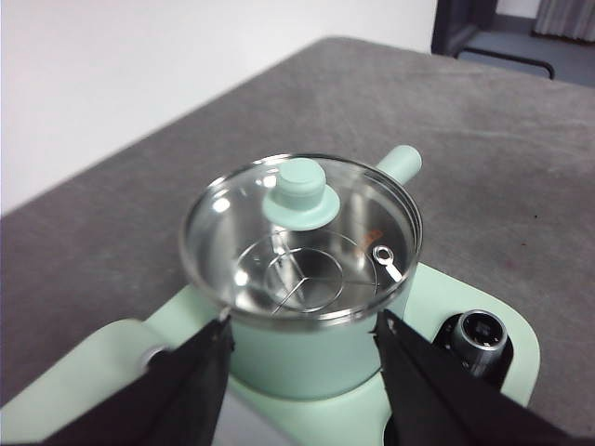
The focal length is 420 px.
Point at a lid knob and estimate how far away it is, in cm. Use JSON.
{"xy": [302, 203], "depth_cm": 25.4}
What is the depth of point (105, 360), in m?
0.28
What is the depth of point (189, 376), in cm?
8.8
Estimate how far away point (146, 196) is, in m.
0.54
